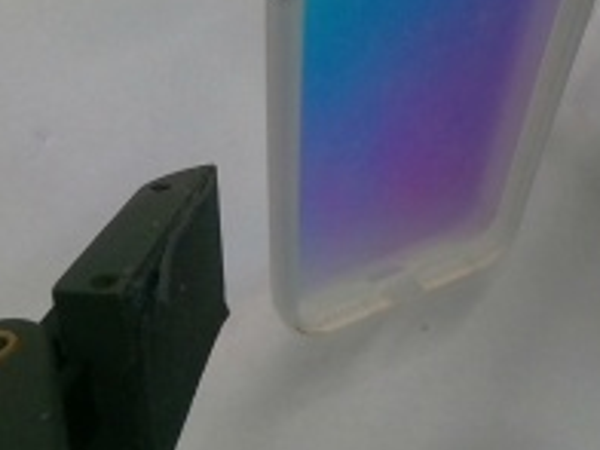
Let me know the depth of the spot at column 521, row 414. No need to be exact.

Roughly 223 millimetres.

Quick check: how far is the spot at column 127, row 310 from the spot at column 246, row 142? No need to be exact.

About 169 millimetres, straight-line.

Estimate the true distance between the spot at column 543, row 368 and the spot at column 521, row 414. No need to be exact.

I get 21 millimetres.

